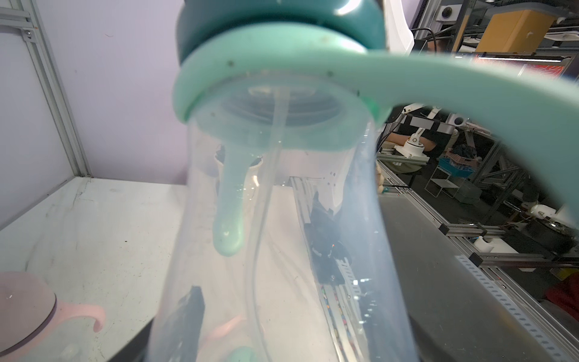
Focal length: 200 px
The spot at pixel (104,190) lies at roughly 60.9 cm from the camera.
The range from the camera to the spot at pixel (142,176) is 73.0 cm.
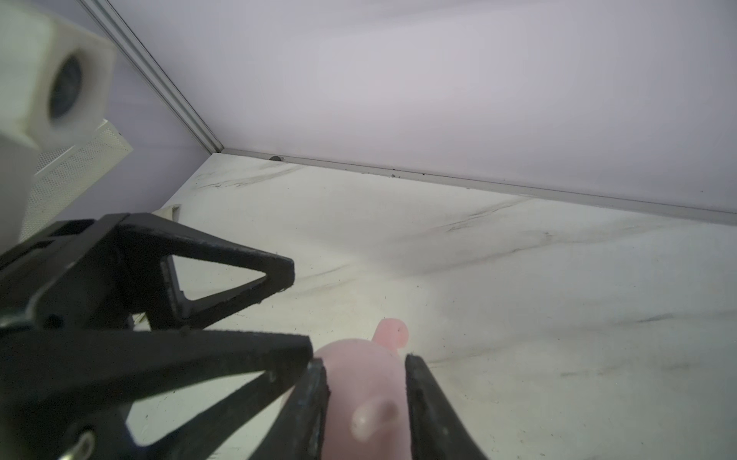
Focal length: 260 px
The pink eared dome cap seen at (361,382) lies at roughly 9.9 cm from the camera.
The range from the camera to the spot at pixel (349,398) is 9.3 cm.
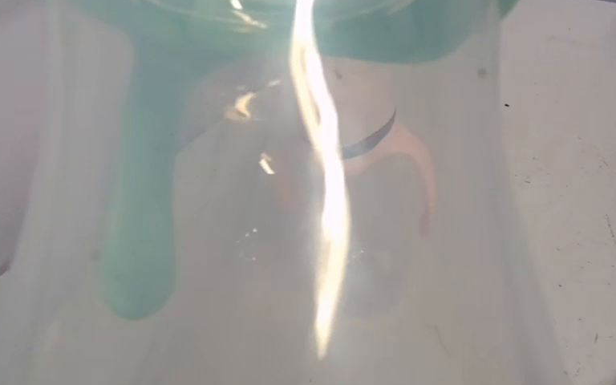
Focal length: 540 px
The spot at pixel (524,252) lies at roughly 42.7 cm from the camera.
The range from the camera to the spot at pixel (573,356) is 35.9 cm.
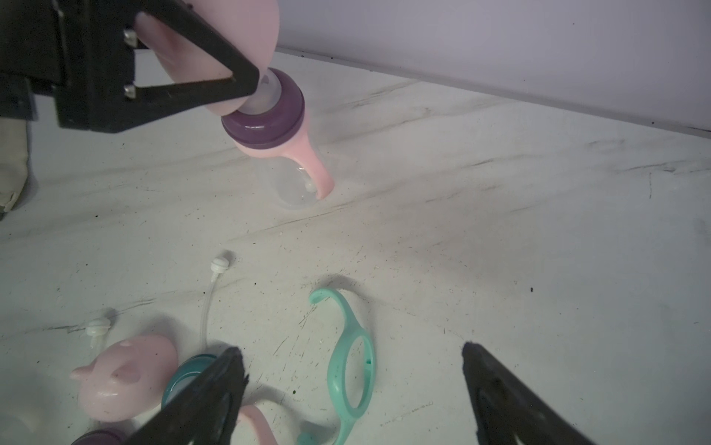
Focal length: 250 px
The spot at pixel (485,311) lies at roughly 27.1 cm from the camera.
The range from the camera to the pink dome cap seen at (248,28) is 14.3 cm.
